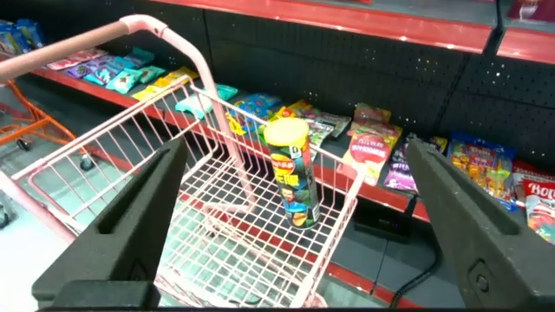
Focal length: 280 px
Query: Of the two, the spot at column 496, row 143 and the spot at column 421, row 211, which one is farther back?
Result: the spot at column 496, row 143
Query: Of the two, the spot at column 238, row 90 and the spot at column 433, row 56, which one is farther back?
Result: the spot at column 238, row 90
Query: Of the two, the spot at column 382, row 29 and the spot at column 457, row 126, which one is farther back?
Result: the spot at column 457, row 126
Query: 3.5 meters — is the spot at column 60, row 166 closer than that to the camera? Answer yes or no.
Result: yes
Query: Find the real distance, not the image one, between the spot at column 457, row 126 and the spot at column 433, row 56. (Unit: m) A rough figure will do.
Result: 0.23 meters
